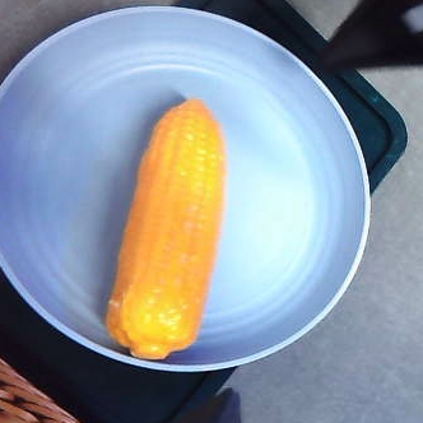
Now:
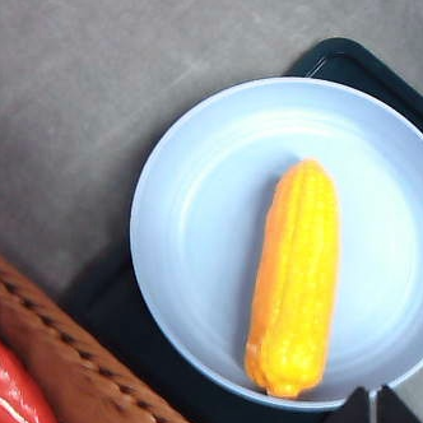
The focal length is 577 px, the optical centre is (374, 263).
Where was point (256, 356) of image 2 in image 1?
[118, 312]
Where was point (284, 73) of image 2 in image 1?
[174, 2]
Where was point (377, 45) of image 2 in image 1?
out of view
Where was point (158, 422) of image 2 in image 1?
out of view
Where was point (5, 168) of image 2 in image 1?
out of view
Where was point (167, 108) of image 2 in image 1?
[32, 30]
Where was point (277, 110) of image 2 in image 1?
[161, 42]
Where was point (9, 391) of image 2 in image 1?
out of view
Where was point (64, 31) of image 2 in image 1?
out of view
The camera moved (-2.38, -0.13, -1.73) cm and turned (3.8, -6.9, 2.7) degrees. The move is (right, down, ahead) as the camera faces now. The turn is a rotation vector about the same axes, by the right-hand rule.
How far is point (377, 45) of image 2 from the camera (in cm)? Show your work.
In image 1: out of view, so can't triangulate
Depth by eye ~ 43.2 cm
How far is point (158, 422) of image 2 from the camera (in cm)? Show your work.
In image 1: out of view, so can't triangulate
Depth by eye ~ 27.2 cm
